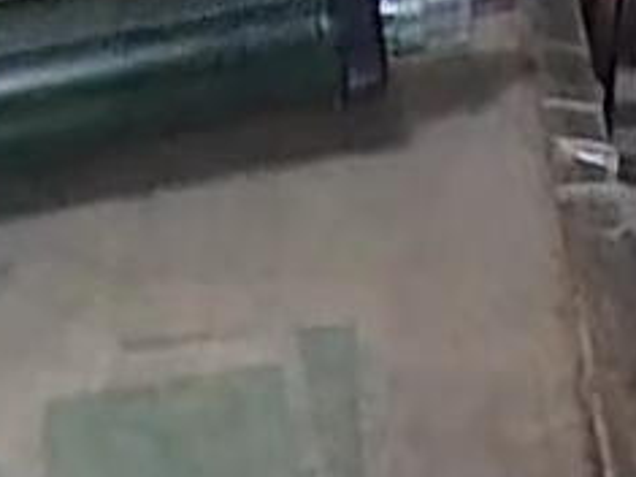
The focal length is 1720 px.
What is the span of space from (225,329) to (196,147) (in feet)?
0.175

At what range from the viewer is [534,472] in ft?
1.110

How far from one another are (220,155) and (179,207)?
1.6 centimetres

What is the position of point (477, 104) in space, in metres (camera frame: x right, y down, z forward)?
(0.039, -0.033, 0.420)

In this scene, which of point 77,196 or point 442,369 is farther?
point 77,196

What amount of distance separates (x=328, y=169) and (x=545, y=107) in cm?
5.6

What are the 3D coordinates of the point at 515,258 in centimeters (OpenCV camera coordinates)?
(4.3, 0.4, 38.1)

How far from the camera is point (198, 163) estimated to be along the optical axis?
0.409m

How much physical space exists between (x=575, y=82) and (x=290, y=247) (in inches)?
3.52

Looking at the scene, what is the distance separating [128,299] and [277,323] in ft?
0.118

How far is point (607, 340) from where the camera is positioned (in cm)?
36.2

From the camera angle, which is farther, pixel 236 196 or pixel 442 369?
pixel 236 196

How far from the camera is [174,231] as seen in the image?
1.328ft

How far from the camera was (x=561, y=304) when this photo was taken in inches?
14.49

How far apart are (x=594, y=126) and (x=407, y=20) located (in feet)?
0.169

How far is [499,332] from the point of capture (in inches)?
14.47

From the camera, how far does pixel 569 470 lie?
1.109 ft

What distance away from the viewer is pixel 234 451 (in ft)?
1.153

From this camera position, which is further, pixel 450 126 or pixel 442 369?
pixel 450 126

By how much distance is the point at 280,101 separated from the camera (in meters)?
0.410

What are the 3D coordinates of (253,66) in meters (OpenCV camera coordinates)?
(-0.015, -0.041, 0.407)
